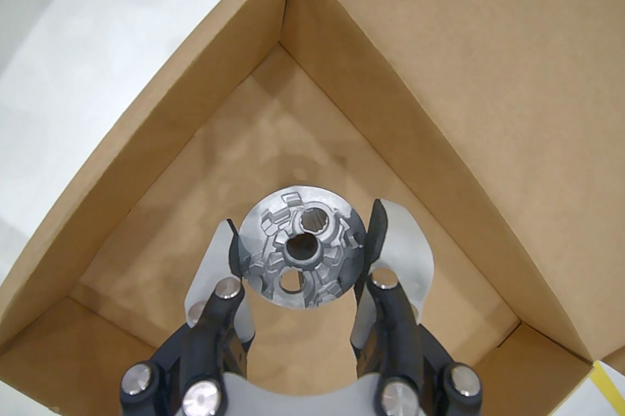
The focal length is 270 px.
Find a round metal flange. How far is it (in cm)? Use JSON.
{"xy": [305, 229], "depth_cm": 11.2}
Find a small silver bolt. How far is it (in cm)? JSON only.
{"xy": [136, 378], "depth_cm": 6.5}
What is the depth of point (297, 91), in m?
0.158
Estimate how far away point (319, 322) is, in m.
0.199
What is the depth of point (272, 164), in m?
0.167
